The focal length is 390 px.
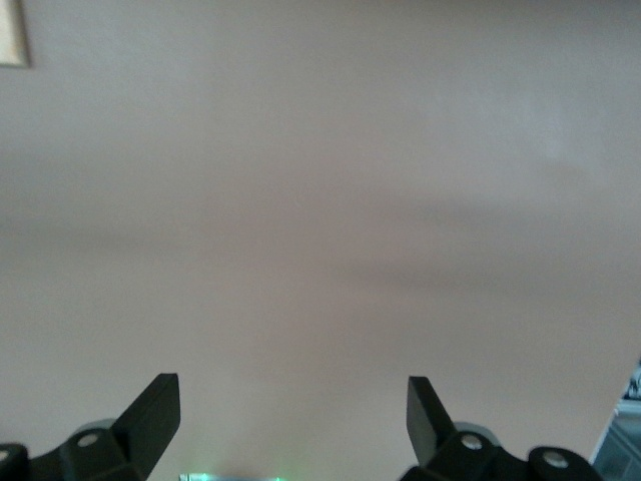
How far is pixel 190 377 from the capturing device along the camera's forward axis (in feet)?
2.068

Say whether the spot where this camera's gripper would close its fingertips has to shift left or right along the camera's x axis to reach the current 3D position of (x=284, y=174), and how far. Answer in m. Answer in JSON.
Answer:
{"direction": "left", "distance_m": 0.042}

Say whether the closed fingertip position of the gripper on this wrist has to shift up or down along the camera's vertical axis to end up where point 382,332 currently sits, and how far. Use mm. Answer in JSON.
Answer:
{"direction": "down", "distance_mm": 86}

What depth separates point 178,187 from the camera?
53.2cm

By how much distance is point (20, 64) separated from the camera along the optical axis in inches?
18.42

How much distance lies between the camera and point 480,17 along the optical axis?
488 mm

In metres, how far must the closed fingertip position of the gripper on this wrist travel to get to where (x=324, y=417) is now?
0.568

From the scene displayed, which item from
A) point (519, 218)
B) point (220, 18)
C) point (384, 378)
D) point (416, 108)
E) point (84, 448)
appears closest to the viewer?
point (84, 448)

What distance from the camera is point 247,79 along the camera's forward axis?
0.494m

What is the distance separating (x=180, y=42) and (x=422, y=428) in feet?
1.672

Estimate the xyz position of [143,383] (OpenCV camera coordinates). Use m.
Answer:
(-0.293, 0.231, 0.628)

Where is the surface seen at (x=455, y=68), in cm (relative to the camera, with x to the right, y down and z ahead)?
(17.4, -22.8, 50.6)

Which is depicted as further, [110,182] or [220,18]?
[110,182]

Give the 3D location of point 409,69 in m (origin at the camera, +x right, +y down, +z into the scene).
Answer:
(0.112, -0.225, 0.503)

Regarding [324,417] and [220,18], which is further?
[324,417]

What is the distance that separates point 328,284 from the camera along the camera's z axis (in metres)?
0.594

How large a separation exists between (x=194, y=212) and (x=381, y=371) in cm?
39.5

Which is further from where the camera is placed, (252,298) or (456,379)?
(456,379)

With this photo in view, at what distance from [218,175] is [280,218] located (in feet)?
0.340

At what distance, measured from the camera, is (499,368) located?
26.29 inches

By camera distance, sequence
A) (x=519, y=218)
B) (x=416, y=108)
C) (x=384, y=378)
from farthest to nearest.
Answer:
(x=384, y=378) > (x=519, y=218) > (x=416, y=108)

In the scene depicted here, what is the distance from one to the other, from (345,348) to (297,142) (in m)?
0.334

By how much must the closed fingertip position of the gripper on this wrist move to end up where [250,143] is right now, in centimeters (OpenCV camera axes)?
(-8.6, -19.2, 35.6)

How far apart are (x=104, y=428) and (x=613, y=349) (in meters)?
0.811

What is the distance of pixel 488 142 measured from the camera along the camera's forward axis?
541 mm

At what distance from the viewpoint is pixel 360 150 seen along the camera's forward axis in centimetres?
53.2

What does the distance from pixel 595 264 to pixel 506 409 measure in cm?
30.0
